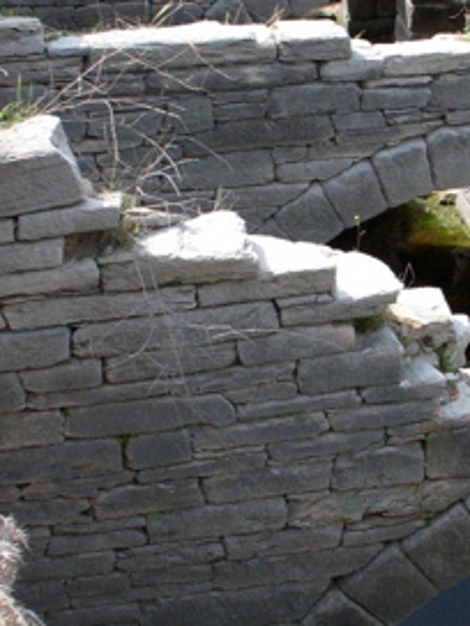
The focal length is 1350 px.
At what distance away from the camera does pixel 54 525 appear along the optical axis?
5153 millimetres

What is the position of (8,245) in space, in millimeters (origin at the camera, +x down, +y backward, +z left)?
(-224, -4468, 746)

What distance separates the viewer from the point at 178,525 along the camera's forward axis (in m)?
5.23

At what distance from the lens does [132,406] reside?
4.92m

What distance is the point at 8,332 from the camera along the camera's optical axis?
467 cm

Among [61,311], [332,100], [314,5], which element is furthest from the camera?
[314,5]

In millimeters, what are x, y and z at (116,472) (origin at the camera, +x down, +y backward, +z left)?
(596, -5069, 442)

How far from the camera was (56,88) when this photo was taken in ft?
22.8

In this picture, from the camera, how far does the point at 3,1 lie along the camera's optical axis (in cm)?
881

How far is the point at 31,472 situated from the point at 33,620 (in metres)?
2.10

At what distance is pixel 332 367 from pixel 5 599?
2.71 meters

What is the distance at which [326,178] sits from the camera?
725cm

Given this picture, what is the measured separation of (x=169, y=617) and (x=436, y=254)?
5462mm

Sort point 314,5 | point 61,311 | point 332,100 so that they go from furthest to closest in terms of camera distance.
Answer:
point 314,5, point 332,100, point 61,311

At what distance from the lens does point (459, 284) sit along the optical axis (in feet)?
32.8

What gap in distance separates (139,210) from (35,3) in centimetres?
445

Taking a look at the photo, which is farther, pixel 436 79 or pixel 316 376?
pixel 436 79

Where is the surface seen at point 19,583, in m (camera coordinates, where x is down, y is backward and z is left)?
(1.05, -5.31, 0.84)

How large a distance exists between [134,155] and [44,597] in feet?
8.75

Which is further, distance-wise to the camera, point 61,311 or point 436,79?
point 436,79

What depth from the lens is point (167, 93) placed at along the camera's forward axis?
693cm

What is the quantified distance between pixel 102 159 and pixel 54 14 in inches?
79.6
